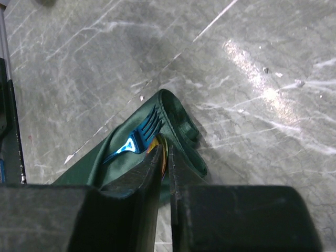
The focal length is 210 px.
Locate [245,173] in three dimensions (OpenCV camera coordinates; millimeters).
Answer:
(54, 36, 152)

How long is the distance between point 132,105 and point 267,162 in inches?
5.66

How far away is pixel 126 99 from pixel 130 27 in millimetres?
89

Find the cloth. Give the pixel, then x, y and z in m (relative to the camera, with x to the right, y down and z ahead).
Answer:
[181, 131], at (0.008, 0.005, 0.168)

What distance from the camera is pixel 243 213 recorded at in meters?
0.031

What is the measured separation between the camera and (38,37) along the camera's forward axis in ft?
1.268

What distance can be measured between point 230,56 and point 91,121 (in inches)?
7.13

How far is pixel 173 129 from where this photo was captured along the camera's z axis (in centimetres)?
16.1

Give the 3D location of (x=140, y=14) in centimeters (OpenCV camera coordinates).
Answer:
(-3.6, -13.0, 24.1)

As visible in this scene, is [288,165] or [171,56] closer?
[288,165]

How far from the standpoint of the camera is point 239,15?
17.4 centimetres

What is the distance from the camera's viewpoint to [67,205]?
0.036 meters

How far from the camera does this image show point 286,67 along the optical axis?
14.8 cm

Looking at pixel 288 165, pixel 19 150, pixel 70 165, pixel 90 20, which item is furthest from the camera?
pixel 19 150

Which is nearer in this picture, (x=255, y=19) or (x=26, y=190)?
(x=26, y=190)

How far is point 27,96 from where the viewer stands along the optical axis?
37.1 cm

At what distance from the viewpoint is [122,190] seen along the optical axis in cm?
7.3

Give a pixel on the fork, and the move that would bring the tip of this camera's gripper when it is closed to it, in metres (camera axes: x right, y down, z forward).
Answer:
(137, 137), offset (-0.026, -0.007, 0.040)
